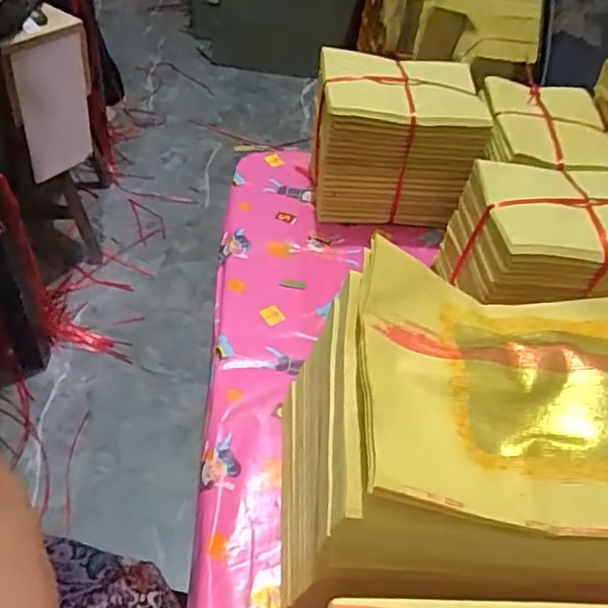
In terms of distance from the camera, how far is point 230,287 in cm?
57.8

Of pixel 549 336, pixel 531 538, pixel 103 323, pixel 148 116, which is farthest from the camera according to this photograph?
pixel 148 116

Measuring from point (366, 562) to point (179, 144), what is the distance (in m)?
1.972

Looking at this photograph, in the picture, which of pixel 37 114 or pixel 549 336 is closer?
pixel 549 336

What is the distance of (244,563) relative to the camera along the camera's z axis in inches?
16.06

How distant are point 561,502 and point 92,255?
59.72 inches

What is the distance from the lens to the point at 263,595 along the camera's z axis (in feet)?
1.299

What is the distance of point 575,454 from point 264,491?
0.730 ft

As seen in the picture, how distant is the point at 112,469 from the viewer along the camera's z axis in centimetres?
123.7

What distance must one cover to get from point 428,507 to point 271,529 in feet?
0.607

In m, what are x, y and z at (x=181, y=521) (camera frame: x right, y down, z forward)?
(-0.245, 0.434, 1.200)

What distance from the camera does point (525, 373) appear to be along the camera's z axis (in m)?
0.341

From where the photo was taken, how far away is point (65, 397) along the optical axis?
1345mm

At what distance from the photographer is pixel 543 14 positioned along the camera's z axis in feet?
3.984

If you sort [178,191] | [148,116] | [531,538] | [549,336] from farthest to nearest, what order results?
[148,116] > [178,191] > [549,336] > [531,538]

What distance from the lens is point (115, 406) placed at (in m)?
1.342

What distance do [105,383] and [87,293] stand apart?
0.296m

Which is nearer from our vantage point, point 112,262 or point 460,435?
point 460,435

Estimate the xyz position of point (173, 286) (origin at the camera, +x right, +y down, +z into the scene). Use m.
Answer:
(-0.341, -0.047, 1.577)

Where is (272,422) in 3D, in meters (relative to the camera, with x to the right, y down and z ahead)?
(-0.025, 0.096, 0.485)

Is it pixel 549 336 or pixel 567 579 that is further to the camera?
pixel 549 336

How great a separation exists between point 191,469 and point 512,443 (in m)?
1.024

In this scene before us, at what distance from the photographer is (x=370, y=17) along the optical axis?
2.076 meters
